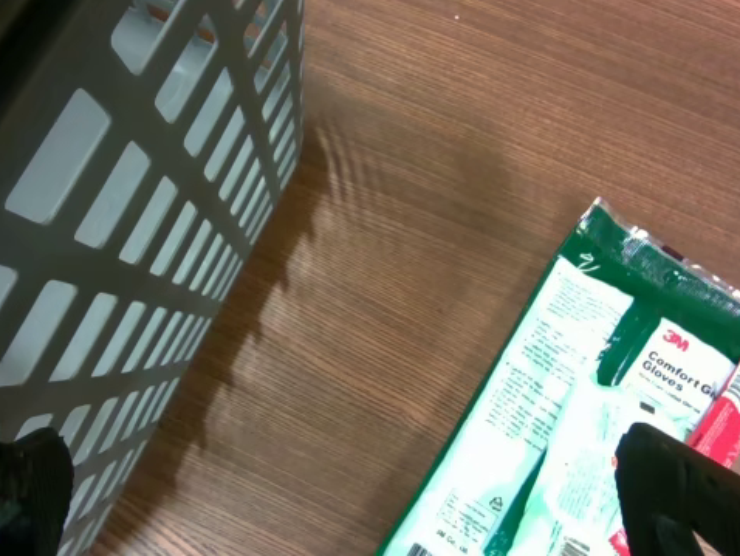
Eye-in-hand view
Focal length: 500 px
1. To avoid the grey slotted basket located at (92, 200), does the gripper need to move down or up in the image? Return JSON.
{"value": "down"}
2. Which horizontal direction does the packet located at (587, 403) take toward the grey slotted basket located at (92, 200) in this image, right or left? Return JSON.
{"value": "left"}
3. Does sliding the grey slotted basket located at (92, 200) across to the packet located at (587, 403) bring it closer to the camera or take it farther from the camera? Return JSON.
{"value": "farther"}
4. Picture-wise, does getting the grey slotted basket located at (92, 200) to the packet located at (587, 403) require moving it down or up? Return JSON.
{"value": "down"}
